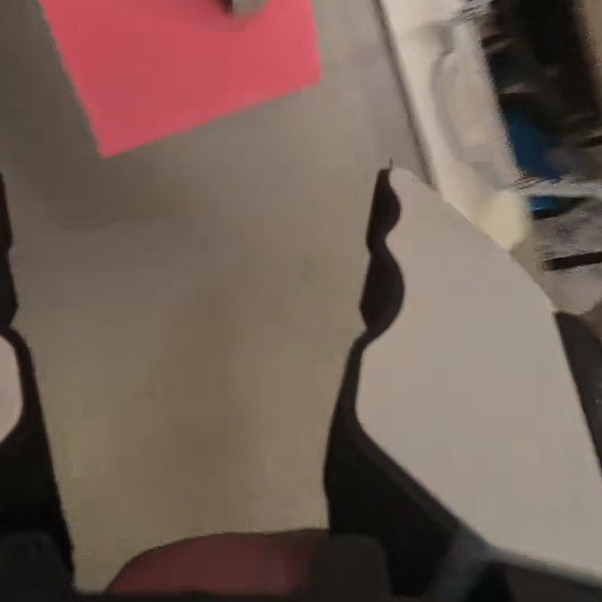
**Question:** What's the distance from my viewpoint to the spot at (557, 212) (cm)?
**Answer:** approx. 236.4 centimeters

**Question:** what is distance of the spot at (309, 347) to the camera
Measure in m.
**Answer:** approx. 0.291 meters

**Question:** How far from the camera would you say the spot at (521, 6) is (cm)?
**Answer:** approx. 165.0 centimeters

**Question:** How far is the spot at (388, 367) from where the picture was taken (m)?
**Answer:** approx. 0.084 meters

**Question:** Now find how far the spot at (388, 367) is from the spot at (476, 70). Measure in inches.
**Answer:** approx. 19.6 inches

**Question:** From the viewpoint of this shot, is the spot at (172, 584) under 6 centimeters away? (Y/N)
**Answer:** N

